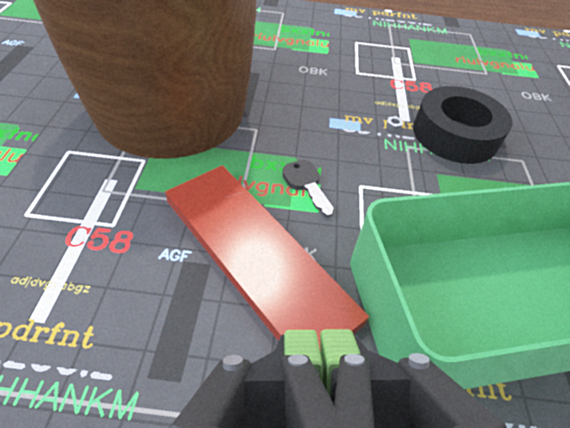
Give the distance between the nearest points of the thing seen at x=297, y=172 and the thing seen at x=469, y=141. 77mm
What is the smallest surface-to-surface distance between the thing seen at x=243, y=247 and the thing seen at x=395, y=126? 112mm
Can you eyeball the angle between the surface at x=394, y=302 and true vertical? 0 degrees
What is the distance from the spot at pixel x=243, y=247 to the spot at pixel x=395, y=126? 138mm
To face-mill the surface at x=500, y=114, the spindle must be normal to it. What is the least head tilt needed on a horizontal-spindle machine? 90 degrees
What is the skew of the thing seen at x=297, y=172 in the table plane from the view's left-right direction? 64 degrees
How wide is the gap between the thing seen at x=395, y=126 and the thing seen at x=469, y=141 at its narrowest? 8mm
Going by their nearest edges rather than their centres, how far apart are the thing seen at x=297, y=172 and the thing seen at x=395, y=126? 66mm
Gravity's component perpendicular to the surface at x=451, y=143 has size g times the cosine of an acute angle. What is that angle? 90 degrees
